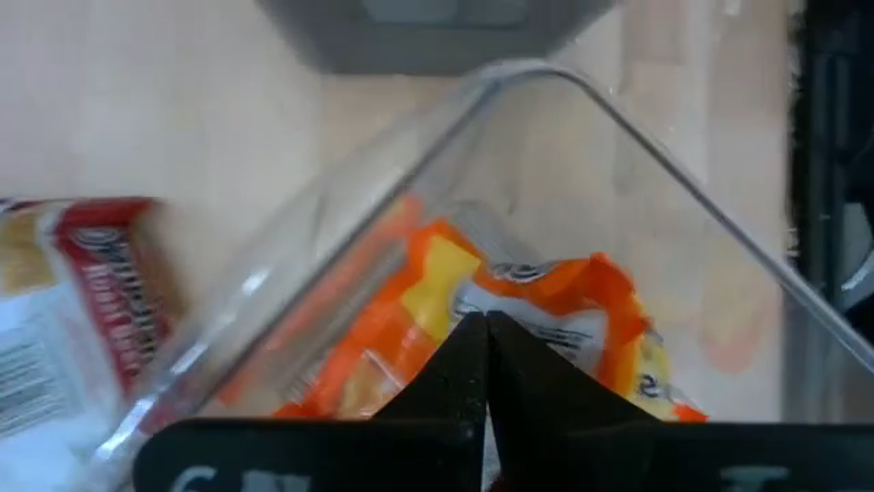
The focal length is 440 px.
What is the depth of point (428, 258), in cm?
17.0
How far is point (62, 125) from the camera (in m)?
0.181
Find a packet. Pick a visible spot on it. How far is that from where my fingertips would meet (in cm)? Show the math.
Where the fingertips would meet: at (482, 327), depth ≈ 11.0 cm
Packet: at (86, 309), depth ≈ 14.5 cm
Ahead = object depth − fingertip depth = 14.5 − 11.0 = 3.5 cm
Right of the fingertips ≈ -12.8 cm
Down from the fingertips ≈ 0.1 cm
Distance = √(ahead² + right² + down²) = √(3.5² + (-12.8)² + 0.1²) = 13.3 cm
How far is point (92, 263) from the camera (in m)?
0.151
